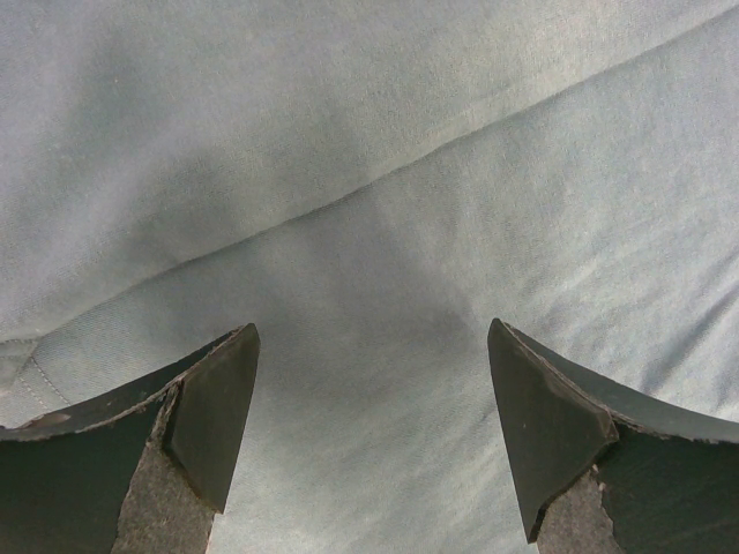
Q: Length of the straight line joining the point at (239,429) and the point at (468,402)? Report lengths in metres. Answer in JSON.
A: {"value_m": 0.09}
Q: How far is the point at (403,197) from where the picture was taken? Report lengths in metres. Answer in JSON.
A: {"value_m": 0.15}
Q: Which is closer to the camera if you compare the point at (468,402) and the point at (133,510)? Answer in JSON.
A: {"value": "point at (133,510)"}
